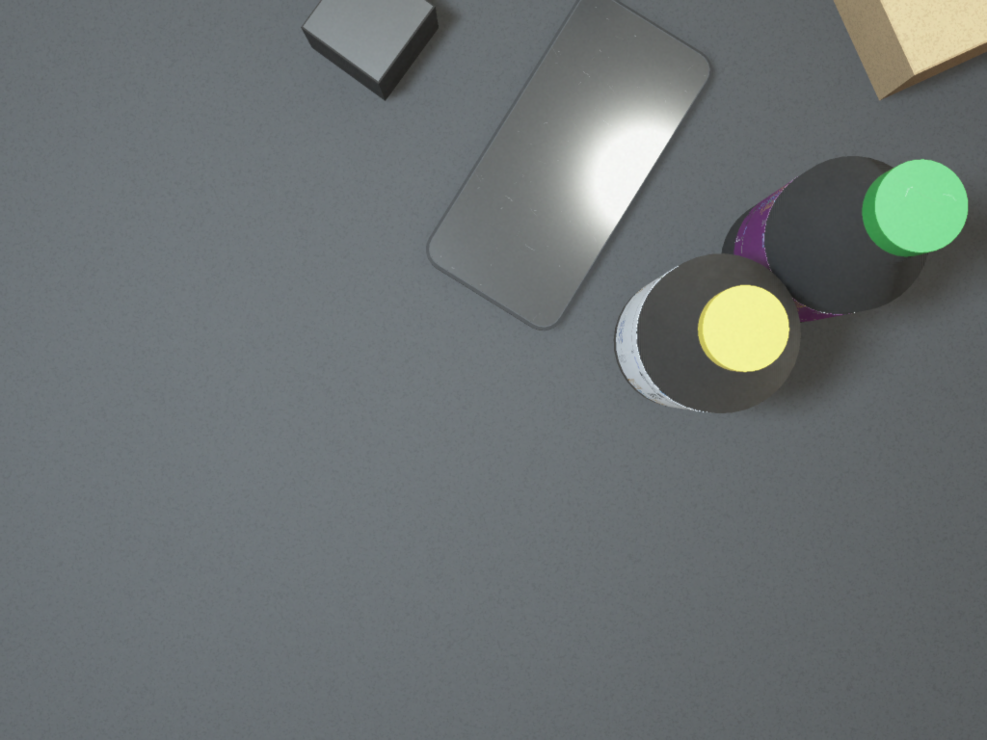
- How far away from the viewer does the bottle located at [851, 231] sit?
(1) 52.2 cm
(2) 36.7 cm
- (1)
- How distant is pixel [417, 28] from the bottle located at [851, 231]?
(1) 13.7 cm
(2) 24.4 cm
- (2)
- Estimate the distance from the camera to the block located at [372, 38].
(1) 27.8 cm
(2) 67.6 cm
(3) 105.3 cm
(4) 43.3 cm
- (2)
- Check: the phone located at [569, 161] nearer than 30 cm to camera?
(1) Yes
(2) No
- (2)
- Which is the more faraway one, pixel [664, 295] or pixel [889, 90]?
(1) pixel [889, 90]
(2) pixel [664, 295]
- (1)
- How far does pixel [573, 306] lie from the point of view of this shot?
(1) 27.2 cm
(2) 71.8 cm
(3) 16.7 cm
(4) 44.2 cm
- (2)
